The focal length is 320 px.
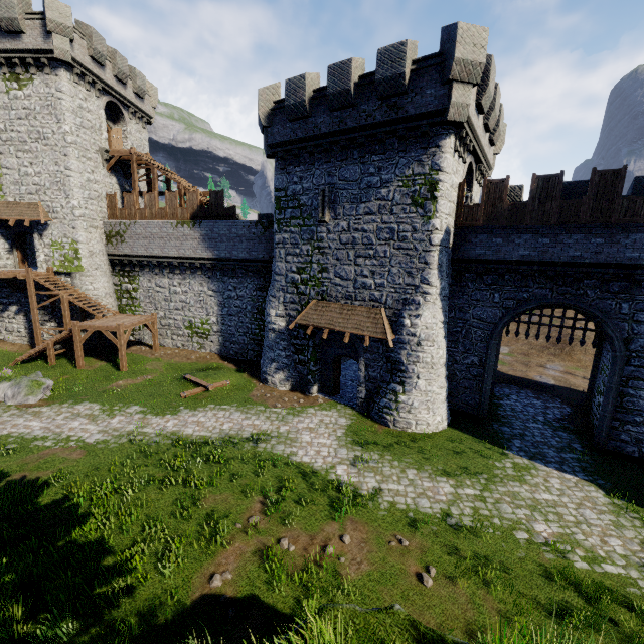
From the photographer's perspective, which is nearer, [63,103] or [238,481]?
[238,481]

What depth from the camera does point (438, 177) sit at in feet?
46.3

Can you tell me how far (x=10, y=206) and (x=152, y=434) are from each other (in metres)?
21.8

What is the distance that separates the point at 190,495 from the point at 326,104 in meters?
18.1

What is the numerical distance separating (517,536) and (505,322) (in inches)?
380

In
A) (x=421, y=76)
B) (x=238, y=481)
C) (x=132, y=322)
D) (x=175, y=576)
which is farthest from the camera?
(x=132, y=322)

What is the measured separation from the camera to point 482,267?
53.2 ft

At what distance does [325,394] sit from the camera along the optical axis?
19688 millimetres

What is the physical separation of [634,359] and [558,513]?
7.93m

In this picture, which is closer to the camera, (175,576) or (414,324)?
(175,576)

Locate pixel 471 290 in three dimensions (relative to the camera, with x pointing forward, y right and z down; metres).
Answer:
(17.05, 7.91, -1.68)

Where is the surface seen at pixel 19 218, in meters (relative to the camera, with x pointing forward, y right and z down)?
(22.94, -21.54, -7.35)

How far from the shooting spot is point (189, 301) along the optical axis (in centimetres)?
2519

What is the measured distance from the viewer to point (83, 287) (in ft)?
80.1

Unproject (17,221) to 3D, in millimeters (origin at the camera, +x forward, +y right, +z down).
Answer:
(24594, -23249, -7647)

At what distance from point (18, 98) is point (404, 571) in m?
34.6

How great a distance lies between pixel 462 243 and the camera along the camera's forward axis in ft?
54.1

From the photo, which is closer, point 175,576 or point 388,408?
point 175,576

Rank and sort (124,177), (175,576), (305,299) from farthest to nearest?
(124,177) > (305,299) > (175,576)

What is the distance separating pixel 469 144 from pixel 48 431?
78.7 feet

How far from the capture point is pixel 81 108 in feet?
76.1

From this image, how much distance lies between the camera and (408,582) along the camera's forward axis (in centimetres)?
843

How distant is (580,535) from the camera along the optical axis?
33.0 feet
